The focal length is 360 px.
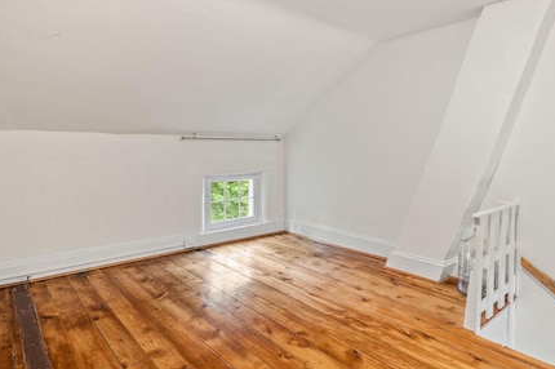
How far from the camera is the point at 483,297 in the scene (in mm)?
2236

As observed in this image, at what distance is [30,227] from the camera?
3.08 m

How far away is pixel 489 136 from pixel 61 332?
9.98 ft

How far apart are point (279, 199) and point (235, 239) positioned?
30.1 inches

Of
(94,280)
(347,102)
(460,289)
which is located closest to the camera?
(460,289)

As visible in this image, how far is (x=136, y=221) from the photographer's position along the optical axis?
11.7ft

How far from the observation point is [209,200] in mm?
4060

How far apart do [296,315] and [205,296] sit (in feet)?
2.40

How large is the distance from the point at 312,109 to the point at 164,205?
6.30 ft

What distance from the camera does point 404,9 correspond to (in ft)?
8.07

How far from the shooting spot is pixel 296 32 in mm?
2789

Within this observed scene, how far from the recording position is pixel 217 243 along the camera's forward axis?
4.05 m

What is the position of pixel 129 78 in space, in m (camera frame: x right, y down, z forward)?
(-1.11, -0.82, 2.76)

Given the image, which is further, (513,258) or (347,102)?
(347,102)

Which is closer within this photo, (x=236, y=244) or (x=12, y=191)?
(x=12, y=191)

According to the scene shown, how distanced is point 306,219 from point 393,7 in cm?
258

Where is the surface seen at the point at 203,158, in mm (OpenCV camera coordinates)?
(-789, -300, 3933)

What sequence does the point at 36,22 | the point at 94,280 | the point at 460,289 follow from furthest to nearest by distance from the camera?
the point at 94,280 > the point at 460,289 > the point at 36,22

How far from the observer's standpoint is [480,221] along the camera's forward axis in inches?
81.3

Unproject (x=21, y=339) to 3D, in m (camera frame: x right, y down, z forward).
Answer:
(-1.43, 0.87, 2.21)

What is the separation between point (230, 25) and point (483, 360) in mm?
2563

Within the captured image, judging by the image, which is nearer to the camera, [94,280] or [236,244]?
[94,280]

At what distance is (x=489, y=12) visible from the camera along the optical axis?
232 centimetres
